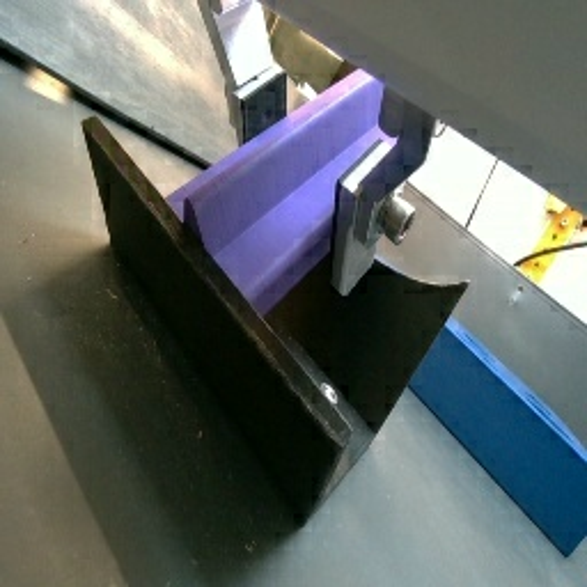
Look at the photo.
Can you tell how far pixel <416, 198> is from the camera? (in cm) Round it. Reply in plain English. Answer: I'd say 60 cm.
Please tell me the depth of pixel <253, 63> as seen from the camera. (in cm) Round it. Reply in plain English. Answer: 13 cm or so.
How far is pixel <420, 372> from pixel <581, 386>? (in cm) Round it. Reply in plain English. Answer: I'd say 33 cm.
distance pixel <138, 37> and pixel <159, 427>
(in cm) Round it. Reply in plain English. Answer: approx 33 cm
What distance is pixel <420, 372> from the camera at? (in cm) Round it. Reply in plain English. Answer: Close to 30 cm.
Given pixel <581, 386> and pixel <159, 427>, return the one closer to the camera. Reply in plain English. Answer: Pixel <159, 427> is closer to the camera.
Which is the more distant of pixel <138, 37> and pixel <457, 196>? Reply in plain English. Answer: Looks like pixel <457, 196>.
